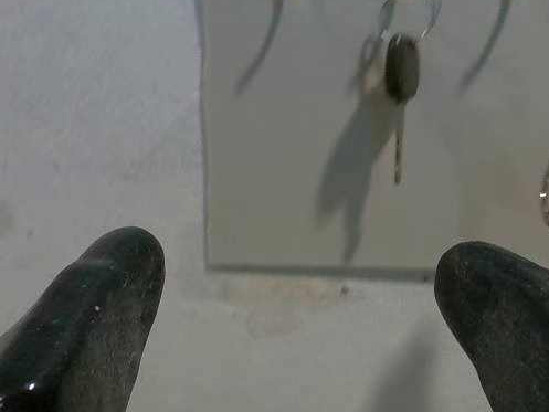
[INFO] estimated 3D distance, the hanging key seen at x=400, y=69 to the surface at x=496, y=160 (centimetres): 9
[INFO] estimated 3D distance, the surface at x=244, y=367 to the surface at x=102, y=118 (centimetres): 20
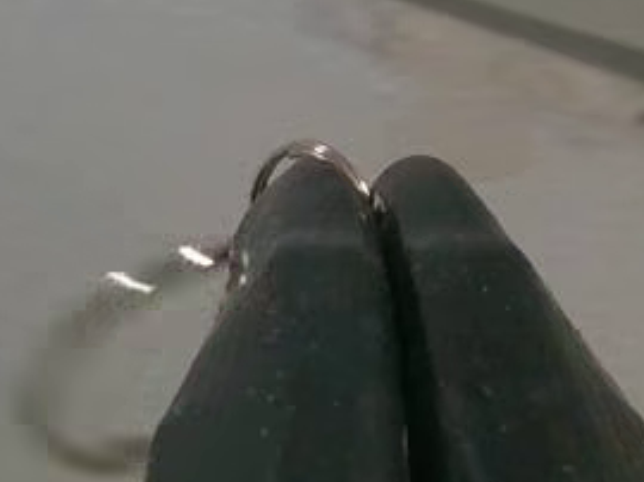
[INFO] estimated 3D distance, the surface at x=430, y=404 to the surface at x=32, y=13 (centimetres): 33
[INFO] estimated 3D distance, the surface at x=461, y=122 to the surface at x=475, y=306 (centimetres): 23
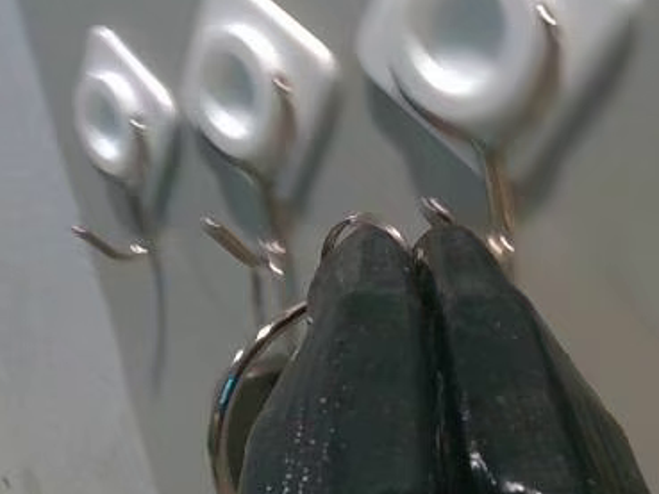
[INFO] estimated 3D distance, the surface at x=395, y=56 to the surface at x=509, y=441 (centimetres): 8
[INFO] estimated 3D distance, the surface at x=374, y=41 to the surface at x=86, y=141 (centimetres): 11
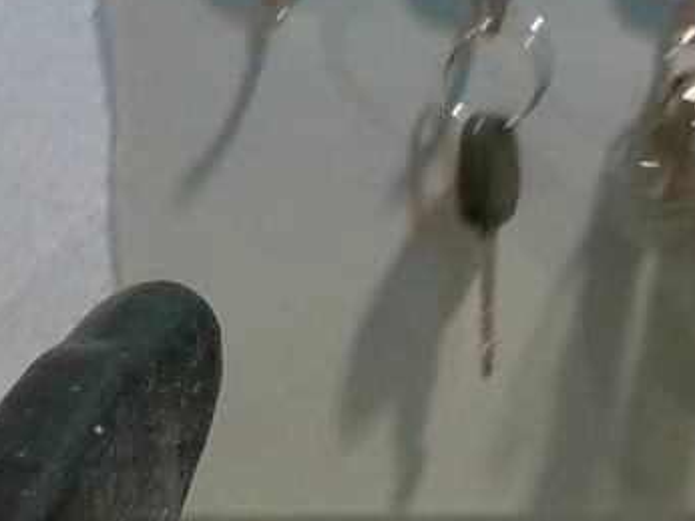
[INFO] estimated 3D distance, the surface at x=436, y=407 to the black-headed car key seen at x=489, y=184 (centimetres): 9
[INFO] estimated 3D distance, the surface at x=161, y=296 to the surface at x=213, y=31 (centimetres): 17
